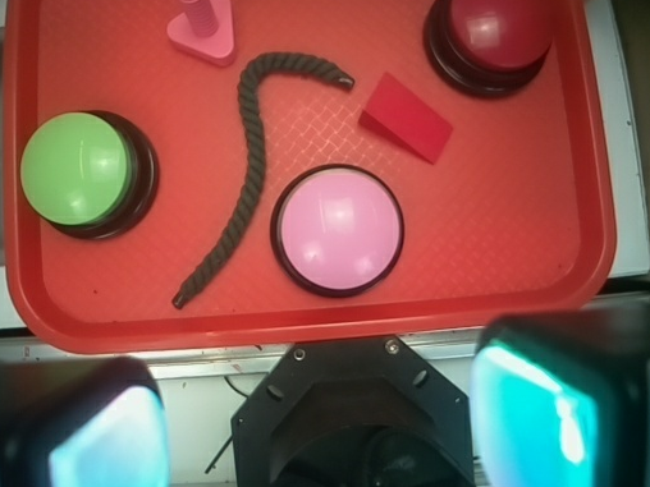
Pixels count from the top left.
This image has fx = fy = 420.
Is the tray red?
Yes, the tray is red.
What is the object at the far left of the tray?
It is a green domed push button with a black base.
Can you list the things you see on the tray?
There is a green domed button, a pink domed button, a red domed button, a dark piece of rope, a red wedge-shaped block and a pink plastic piece with a triangular base.
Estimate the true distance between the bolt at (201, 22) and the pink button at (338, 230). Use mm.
164 millimetres
